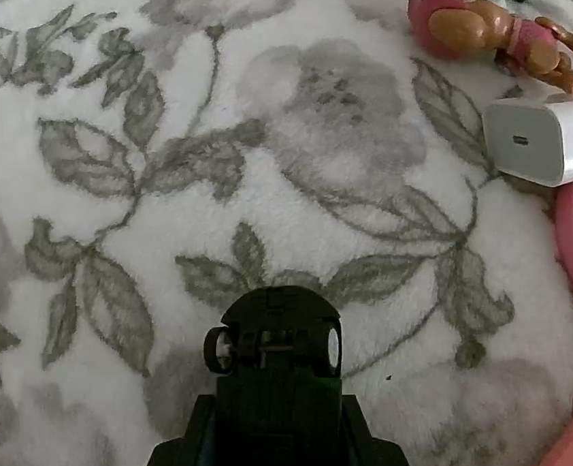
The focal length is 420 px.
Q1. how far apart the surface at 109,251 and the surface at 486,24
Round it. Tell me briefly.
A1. Around 0.16 m, point to point.

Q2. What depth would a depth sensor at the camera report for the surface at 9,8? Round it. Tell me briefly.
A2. Depth: 0.17 m.

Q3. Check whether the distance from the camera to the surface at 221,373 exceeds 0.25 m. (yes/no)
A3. No.

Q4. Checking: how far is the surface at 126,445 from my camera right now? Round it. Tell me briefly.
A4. Depth: 0.11 m.

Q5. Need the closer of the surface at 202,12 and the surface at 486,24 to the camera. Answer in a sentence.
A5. The closer one is the surface at 486,24.

